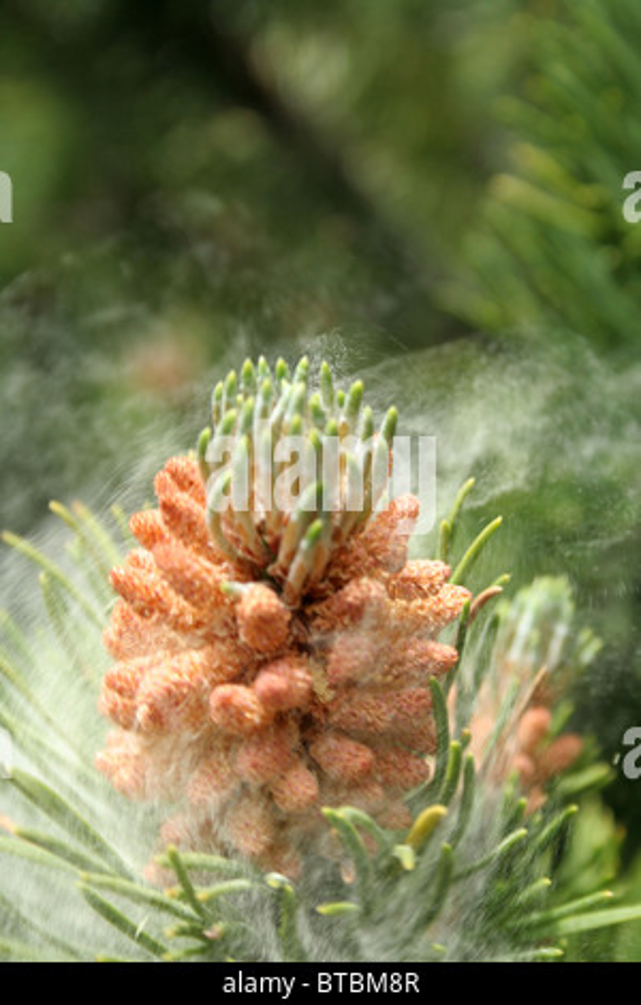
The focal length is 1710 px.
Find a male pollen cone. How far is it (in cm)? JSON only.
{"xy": [274, 642], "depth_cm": 17.9}
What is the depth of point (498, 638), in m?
0.198
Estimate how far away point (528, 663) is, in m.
0.202
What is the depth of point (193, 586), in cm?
18.1
